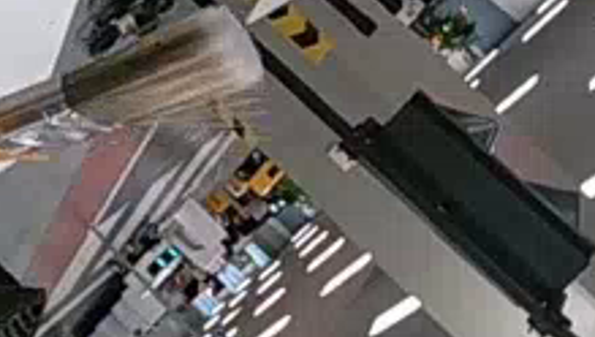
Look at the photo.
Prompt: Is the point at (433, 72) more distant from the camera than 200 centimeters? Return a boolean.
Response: True

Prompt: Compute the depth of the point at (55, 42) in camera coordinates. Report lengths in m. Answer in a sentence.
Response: In camera coordinates, the point at (55, 42) has a depth of 0.700 meters.

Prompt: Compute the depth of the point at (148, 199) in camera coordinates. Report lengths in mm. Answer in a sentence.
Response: The distance between the lens and the point at (148, 199) is 7348 millimeters.

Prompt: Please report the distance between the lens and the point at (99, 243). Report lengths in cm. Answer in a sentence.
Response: The point at (99, 243) appears at a camera distance of 691.6 centimeters.

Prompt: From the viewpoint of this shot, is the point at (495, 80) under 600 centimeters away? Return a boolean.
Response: False

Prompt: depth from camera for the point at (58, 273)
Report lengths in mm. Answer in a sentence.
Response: The distance from the camera to the point at (58, 273) is 6396 millimeters.

